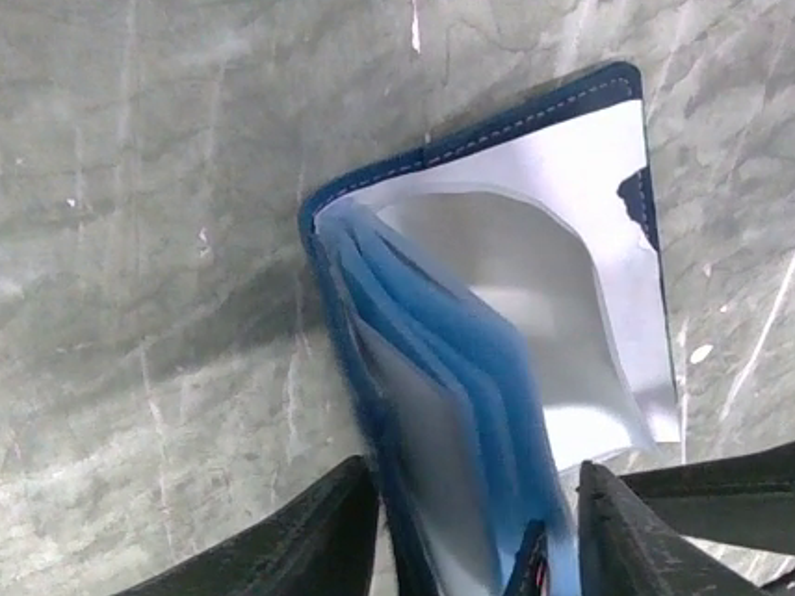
[request] How far do the fingertips need to slide left or right to match up with the card holder near x=517, y=257 in inches?
[reply] 0.3 inches to the right
[request] If I'm looking through this camera, how far away is the card holder near x=517, y=257?
a. 23.2 inches
b. 4.2 inches
c. 13.1 inches
d. 7.4 inches
[reply] d.
